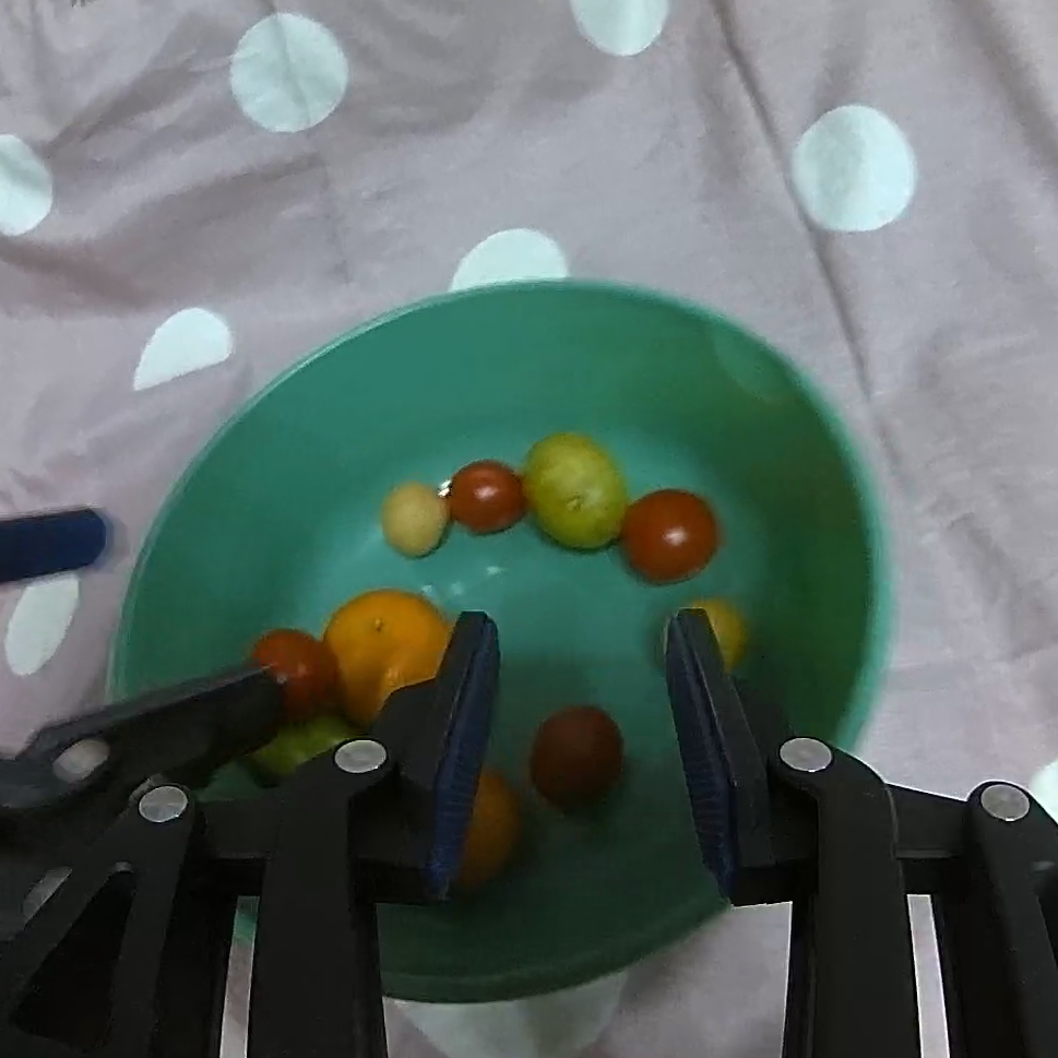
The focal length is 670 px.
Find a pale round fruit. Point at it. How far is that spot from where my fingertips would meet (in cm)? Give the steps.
Where the fingertips would meet: pixel (594, 641), depth ≈ 12.9 cm
Pale round fruit: pixel (413, 518), depth ≈ 24.0 cm
Forward = object depth − fingertip depth = 24.0 − 12.9 = 11.1 cm
Right of the fingertips ≈ -6.6 cm
Down from the fingertips ≈ -1.4 cm
Total distance = √(forward² + right² + down²) = √(11.1² + (-6.6)² + (-1.4)²) = 13.0 cm
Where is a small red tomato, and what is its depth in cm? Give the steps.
Location: (667, 527)
Opposite edges: (627, 556), (713, 513)
Apparent span = √((713 − 627)² + (556 − 513)²) = 96 px
Physical span ≈ 3.2 cm
Depth = focal length × physical span ÷ apparent span = 670 × 3.2 ÷ 96 = 22.3 cm
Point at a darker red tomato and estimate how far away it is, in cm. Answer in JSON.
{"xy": [304, 665], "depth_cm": 16.9}
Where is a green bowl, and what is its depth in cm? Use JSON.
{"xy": [266, 533], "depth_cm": 21.9}
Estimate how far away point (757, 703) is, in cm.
9.5
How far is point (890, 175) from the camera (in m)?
0.294
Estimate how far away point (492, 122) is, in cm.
35.7
